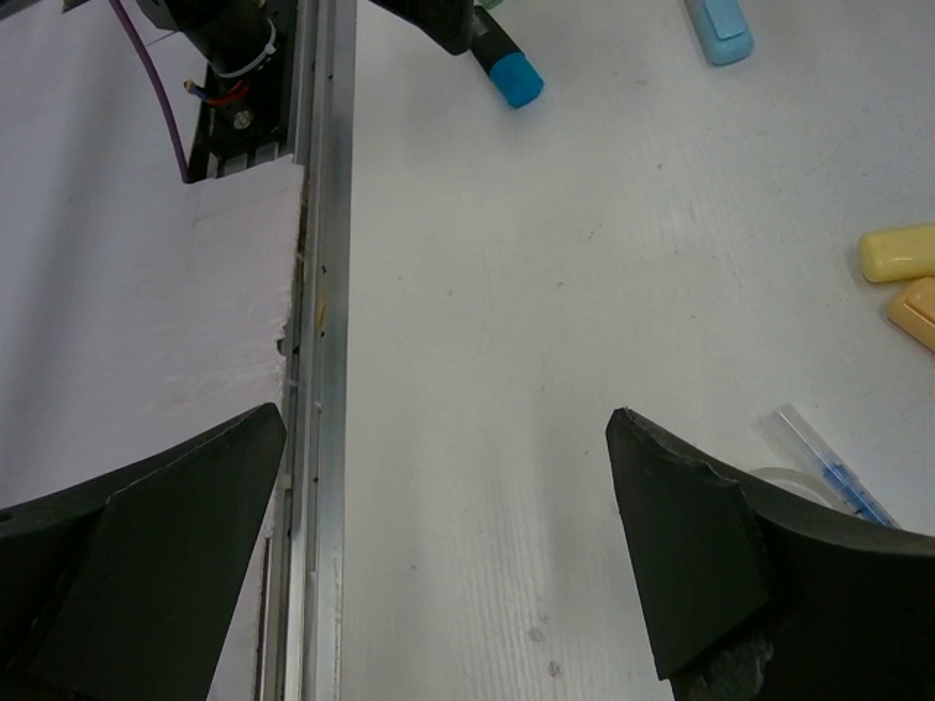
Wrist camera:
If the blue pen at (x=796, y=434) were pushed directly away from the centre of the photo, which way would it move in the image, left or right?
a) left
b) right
b) right

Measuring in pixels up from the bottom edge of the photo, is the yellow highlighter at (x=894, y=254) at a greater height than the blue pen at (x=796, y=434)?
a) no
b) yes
b) yes

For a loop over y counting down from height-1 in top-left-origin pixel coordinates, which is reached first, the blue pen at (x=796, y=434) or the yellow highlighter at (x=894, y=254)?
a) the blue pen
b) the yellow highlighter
a) the blue pen

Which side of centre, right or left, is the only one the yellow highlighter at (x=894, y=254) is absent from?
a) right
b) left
b) left

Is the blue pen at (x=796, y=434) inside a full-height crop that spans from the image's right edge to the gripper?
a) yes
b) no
a) yes

